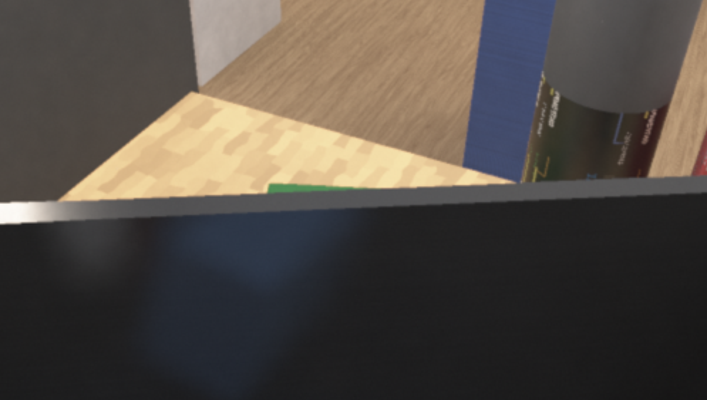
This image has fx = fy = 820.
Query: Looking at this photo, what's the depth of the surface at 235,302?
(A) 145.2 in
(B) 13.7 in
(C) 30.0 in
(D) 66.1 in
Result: B
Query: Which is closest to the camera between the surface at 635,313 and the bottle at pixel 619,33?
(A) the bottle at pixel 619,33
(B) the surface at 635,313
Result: B
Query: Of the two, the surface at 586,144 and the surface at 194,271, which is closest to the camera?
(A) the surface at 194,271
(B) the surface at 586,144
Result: A
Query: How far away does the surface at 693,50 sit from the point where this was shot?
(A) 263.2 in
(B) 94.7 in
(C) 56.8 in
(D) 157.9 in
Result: B
